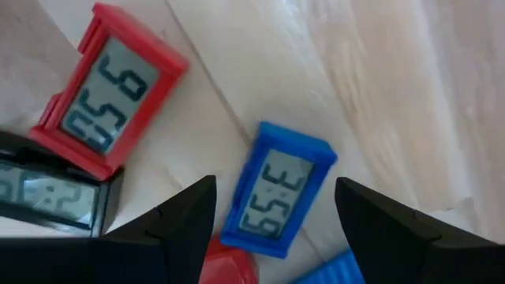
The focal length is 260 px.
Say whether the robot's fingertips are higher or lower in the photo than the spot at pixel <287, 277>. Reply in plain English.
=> The robot's fingertips are higher in the photo.
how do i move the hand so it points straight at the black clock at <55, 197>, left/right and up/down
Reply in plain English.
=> 10.4cm left and 1.1cm down to line up with the black clock at <55, 197>.
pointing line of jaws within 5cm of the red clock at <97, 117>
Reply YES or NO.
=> NO
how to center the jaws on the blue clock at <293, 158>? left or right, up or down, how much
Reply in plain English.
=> Adjust 0.7cm right and 1.0cm up.
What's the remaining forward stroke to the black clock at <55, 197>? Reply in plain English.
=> 0.7cm or so.
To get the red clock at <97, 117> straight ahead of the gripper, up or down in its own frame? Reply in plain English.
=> In the gripper's own frame, pointing straight at the red clock at <97, 117> requires the gripper to move up.
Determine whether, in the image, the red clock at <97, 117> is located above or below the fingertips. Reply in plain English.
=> In the image, the red clock at <97, 117> is above the fingertips.
